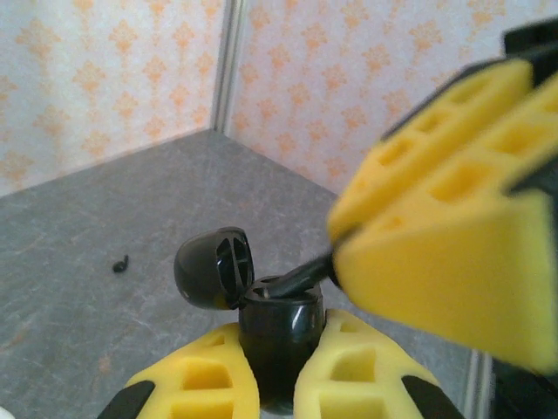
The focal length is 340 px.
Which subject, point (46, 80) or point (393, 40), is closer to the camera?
point (46, 80)

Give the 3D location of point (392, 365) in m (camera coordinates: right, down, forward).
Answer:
(0.022, 0.029, 0.064)

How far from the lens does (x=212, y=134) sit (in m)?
0.869

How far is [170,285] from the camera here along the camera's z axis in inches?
18.62

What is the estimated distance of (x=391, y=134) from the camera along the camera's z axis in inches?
4.03

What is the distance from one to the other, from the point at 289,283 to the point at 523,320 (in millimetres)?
47

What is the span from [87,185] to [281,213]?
353 millimetres

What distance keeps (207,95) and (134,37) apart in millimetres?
255

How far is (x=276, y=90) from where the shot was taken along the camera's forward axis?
80.9cm

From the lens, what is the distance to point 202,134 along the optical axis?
2.813 feet

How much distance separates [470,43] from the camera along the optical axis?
57.9 centimetres

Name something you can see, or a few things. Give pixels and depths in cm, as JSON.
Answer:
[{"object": "tabletop", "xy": [95, 218], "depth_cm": 54.1}, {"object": "black charging case", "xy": [277, 327], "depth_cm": 7.4}]

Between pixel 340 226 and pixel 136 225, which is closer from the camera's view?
pixel 340 226

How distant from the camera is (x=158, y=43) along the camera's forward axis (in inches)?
26.01

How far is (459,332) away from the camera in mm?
65

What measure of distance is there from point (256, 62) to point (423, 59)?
371mm

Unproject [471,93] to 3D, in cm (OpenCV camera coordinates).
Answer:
(5.2, -3.1, 9.1)

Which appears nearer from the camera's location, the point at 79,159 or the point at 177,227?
the point at 177,227
